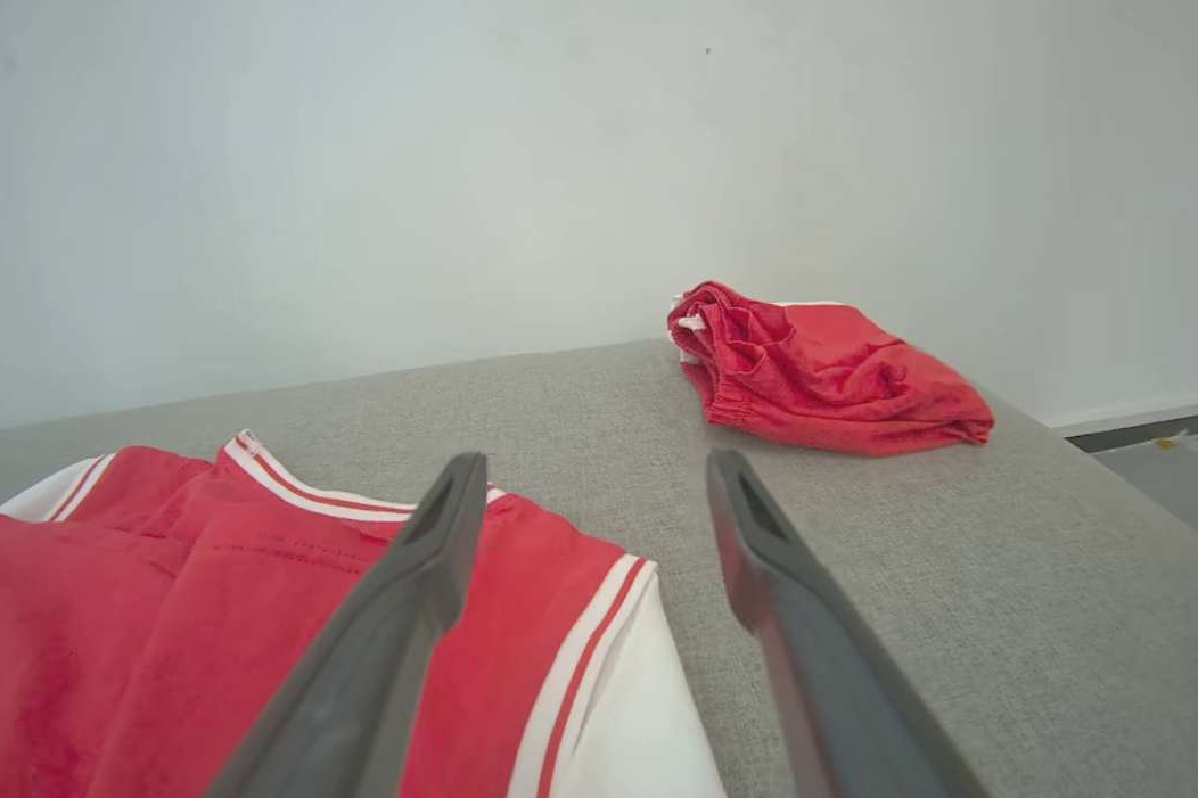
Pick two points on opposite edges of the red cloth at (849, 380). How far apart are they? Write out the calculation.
Physical size ≈ 16.6 cm
Edge pixels: (683, 351), (986, 404)
Apparent size = √((986 − 683)² + (404 − 351)²) = 308 px
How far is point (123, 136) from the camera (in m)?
0.436
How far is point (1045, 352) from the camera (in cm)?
69.7
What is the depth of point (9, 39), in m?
0.392
